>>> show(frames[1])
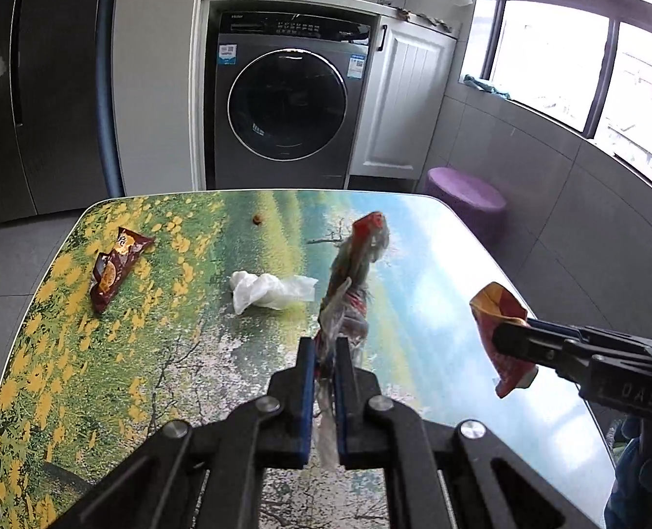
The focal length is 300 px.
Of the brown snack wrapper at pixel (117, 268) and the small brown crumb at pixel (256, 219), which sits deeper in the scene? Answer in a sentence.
The more distant is the small brown crumb.
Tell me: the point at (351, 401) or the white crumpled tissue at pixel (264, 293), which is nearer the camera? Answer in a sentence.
The point at (351, 401) is nearer the lens.
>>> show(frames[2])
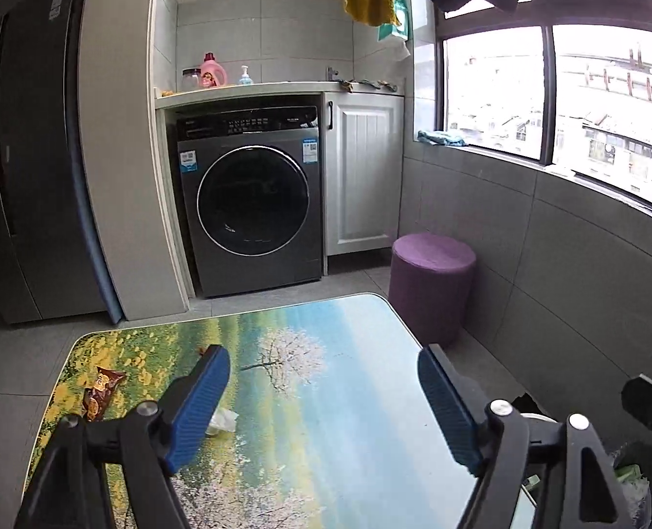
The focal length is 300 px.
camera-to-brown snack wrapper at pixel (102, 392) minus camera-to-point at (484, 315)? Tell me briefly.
Estimated -28.3 in.
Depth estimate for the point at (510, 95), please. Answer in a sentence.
The depth is 32.7 in.
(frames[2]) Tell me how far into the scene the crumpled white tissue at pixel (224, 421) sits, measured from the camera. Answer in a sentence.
I'd estimate 11.0 in.
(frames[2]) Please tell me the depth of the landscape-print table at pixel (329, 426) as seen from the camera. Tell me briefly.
Depth: 11.8 in.
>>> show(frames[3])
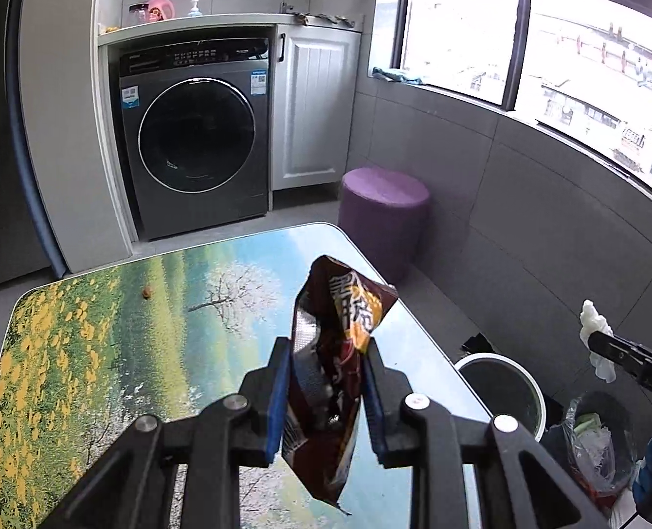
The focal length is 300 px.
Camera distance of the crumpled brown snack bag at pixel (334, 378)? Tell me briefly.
4.0 in.
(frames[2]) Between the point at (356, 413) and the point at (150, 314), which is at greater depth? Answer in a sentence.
The point at (150, 314) is deeper.
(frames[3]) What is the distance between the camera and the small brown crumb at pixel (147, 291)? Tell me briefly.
About 13.5 in.
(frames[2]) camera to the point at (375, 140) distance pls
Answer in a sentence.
I'd estimate 50.9 in.
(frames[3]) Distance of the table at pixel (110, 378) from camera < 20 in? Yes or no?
Yes.
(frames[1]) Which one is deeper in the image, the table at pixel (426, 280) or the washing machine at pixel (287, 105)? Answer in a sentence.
The more distant is the washing machine.
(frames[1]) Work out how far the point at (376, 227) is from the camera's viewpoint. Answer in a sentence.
The camera is 5.2 in from the point at (376, 227).
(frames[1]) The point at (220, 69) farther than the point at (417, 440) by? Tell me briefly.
32.7 in behind.
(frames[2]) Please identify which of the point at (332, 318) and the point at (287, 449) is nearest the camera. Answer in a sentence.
The nearer one is the point at (287, 449).
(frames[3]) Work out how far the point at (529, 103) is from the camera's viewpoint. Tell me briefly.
Close to 27.4 in.
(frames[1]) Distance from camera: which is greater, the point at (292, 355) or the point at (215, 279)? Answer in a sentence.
The point at (215, 279) is farther.
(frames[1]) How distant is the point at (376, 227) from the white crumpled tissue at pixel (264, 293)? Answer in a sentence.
It comes to 5.3 in.
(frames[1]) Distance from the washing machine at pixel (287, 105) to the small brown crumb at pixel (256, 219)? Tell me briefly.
About 35.4 in, straight-line.
